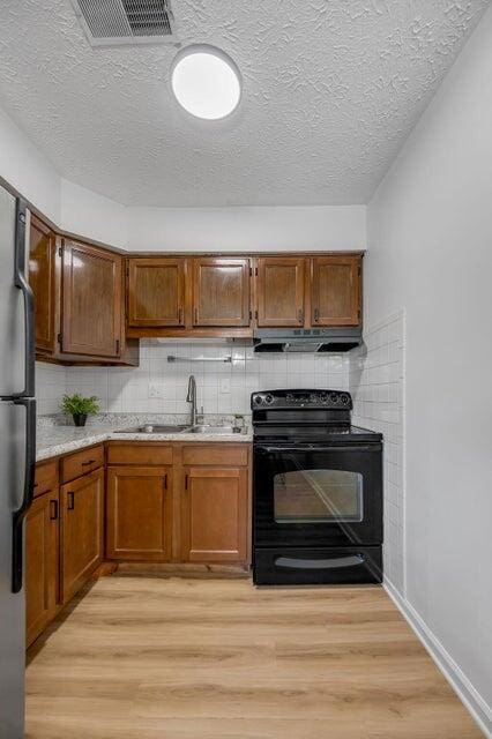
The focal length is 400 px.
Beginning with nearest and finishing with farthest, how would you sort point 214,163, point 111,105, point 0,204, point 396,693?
point 0,204, point 396,693, point 111,105, point 214,163

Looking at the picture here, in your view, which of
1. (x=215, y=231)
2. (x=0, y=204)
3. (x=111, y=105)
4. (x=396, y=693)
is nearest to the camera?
(x=0, y=204)

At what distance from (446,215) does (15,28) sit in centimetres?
179

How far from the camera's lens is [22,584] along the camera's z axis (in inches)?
49.8

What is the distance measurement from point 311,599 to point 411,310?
1649 mm

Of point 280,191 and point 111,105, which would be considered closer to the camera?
point 111,105

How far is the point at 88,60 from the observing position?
1600mm

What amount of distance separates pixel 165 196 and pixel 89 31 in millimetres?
1272

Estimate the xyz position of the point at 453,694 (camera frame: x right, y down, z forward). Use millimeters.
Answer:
(787, 1234, 1511)

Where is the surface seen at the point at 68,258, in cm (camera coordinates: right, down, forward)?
(-113, -71, 254)

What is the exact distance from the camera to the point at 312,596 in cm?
223

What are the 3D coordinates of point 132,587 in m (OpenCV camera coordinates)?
(-0.66, 1.27, 2.32)

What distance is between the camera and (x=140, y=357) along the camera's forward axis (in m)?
3.13

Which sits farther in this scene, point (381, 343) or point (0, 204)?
point (381, 343)

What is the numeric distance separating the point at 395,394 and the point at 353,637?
120 cm

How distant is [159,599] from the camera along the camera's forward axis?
2.19 m

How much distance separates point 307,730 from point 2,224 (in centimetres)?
192

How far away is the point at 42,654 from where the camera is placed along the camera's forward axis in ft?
5.71

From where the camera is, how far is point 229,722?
1.40 m

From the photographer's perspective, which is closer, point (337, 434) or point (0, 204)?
point (0, 204)

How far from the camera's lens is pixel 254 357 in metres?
3.12

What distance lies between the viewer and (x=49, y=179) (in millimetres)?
2379

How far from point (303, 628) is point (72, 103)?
2723mm
